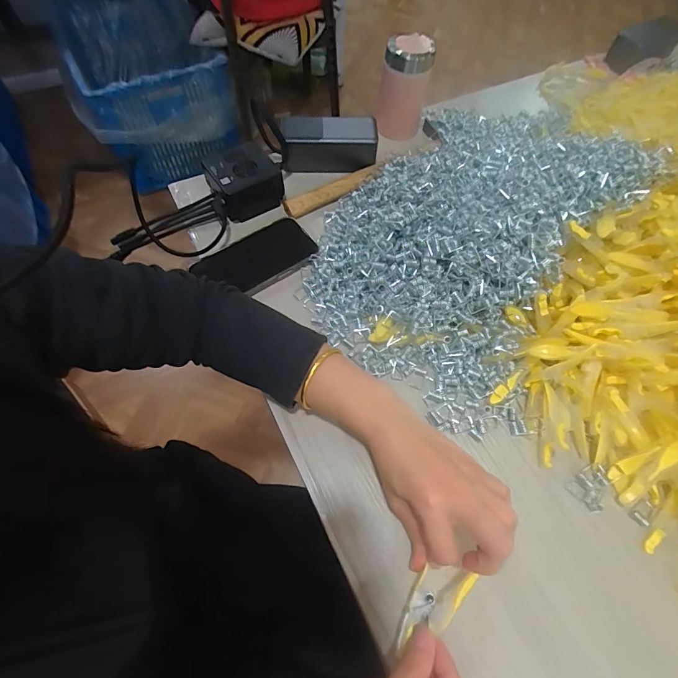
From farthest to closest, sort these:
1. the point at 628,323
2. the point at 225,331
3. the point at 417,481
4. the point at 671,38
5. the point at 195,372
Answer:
the point at 195,372 > the point at 671,38 > the point at 628,323 > the point at 225,331 > the point at 417,481

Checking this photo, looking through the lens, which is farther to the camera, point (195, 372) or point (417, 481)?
point (195, 372)

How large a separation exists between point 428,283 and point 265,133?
290 mm

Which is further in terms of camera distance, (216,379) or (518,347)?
(216,379)

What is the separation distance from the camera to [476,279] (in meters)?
0.385

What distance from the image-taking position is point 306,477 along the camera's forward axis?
35.7cm

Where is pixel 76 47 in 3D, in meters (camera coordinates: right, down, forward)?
(-0.972, -1.080, 1.424)

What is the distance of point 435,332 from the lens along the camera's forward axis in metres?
0.399

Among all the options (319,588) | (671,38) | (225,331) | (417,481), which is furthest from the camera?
(671,38)

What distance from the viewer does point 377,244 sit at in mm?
424

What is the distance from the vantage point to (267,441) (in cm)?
107.7

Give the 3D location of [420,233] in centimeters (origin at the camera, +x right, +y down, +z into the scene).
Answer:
(8.6, -11.1, 40.5)

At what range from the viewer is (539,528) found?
347 millimetres

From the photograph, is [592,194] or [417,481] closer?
[417,481]

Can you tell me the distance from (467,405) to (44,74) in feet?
7.144

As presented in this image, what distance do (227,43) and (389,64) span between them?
3.360ft

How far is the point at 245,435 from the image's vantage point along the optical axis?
43.12 inches

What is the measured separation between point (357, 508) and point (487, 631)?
14.2cm

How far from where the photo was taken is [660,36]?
28.18 inches

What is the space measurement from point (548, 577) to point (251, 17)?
4.929 ft

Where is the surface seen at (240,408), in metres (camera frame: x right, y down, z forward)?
(-0.300, 0.213, 1.173)

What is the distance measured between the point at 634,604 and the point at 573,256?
0.326 metres

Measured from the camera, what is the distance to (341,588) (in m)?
0.448
